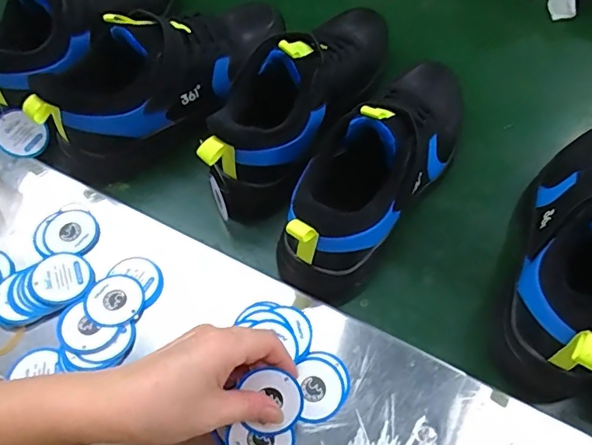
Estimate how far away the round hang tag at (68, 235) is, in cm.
45.8
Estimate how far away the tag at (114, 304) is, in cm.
42.1
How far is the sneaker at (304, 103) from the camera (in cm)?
49.8
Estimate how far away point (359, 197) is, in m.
0.410
